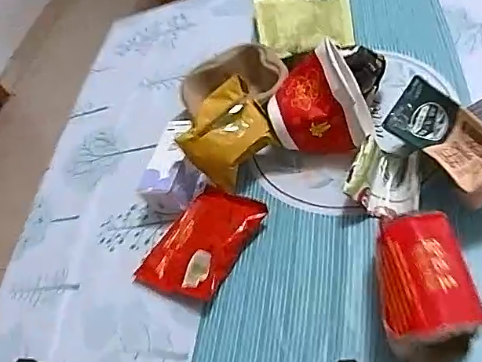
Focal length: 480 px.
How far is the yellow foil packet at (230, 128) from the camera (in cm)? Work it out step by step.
Real size ≈ 7.4 cm
Endpoints: (200, 170), (252, 100)
Size in the image = sqrt((252 - 200)^2 + (170 - 100)^2) = 87 px
Distance from the camera = focal length * real size / size in the image = 480 * 7.4 / 87 = 40.8 cm
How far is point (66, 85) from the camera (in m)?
2.07
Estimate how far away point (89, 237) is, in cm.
46.3
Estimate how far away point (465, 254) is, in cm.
29.5
